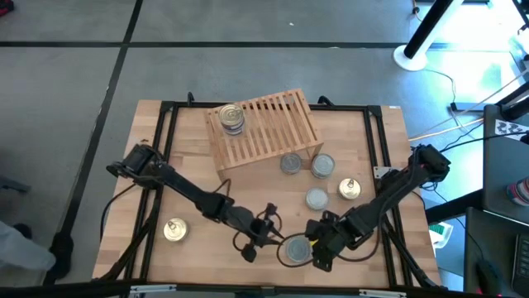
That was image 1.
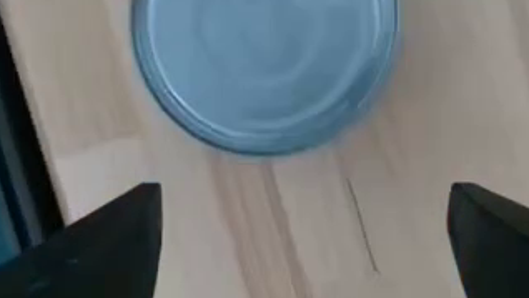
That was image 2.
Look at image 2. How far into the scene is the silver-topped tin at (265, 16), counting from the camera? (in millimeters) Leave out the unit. 174
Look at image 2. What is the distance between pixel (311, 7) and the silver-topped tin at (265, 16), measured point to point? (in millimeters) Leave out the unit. 15
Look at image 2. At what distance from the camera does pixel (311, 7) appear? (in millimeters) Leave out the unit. 169
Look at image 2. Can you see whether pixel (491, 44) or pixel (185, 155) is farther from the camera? pixel (185, 155)
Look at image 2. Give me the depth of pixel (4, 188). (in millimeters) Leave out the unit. 235
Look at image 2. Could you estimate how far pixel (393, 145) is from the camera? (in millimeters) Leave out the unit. 202
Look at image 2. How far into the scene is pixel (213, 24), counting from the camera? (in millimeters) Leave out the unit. 178
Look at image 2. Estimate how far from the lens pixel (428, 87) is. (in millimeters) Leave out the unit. 195
